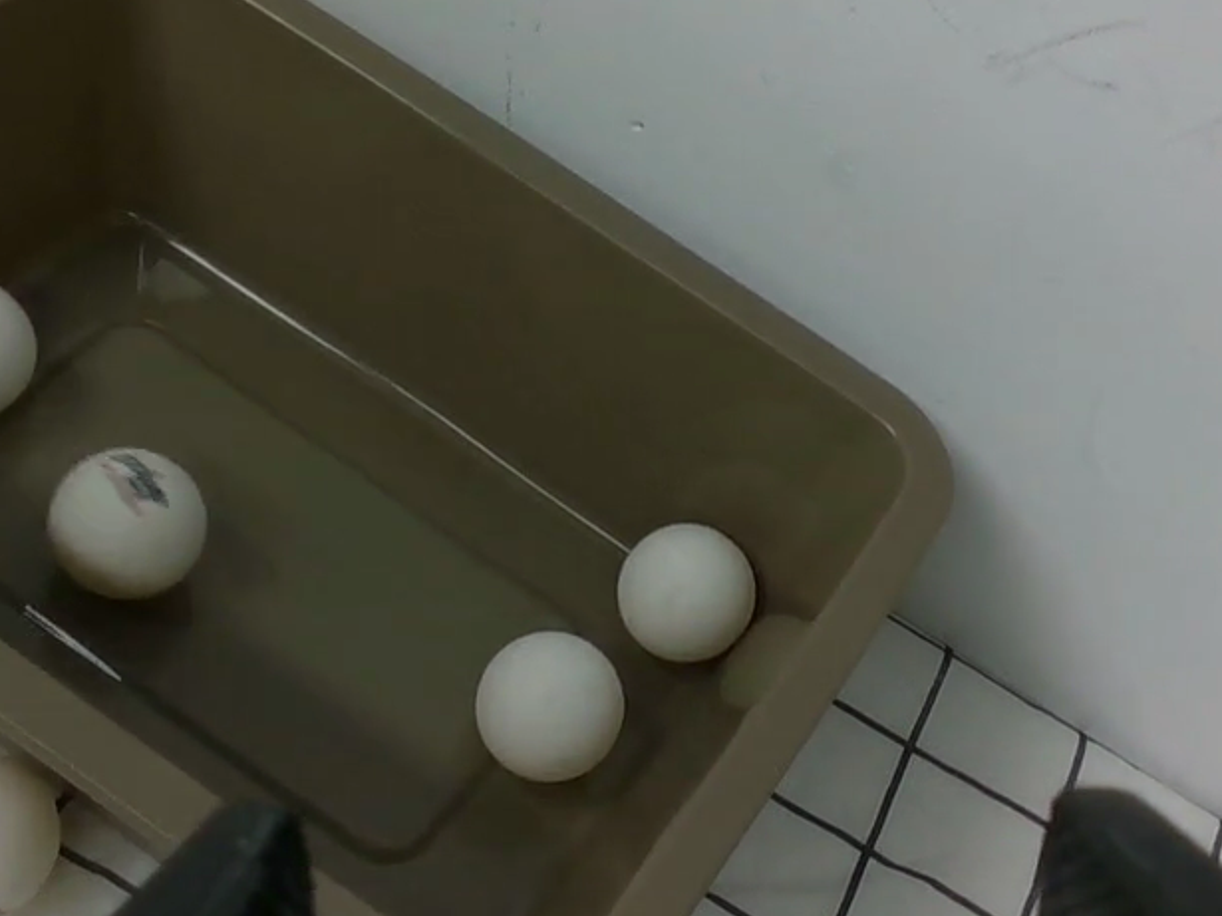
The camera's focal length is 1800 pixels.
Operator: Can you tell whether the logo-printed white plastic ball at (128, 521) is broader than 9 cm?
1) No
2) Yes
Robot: 1)
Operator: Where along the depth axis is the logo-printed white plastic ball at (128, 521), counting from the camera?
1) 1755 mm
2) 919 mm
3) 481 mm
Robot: 3)
